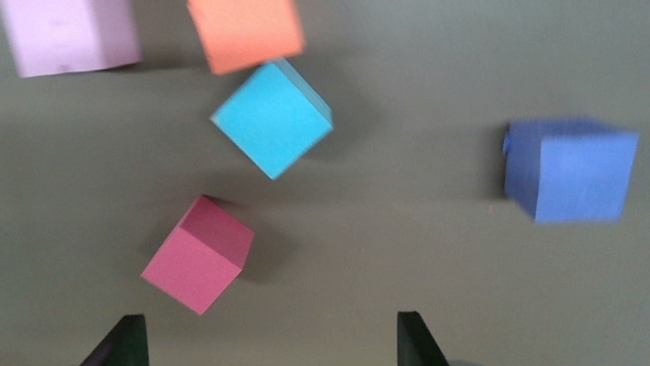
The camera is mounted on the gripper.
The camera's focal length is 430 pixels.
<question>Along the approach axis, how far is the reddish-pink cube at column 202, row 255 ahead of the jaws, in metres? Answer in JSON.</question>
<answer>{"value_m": 0.166}</answer>
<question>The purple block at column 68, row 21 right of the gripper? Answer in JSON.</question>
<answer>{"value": false}</answer>
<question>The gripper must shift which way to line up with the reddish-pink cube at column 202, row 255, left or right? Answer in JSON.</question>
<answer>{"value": "left"}</answer>
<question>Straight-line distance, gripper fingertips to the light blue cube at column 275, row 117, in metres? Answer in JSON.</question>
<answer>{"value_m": 0.156}</answer>
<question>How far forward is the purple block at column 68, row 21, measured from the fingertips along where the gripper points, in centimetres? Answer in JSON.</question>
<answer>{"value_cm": 13.3}</answer>
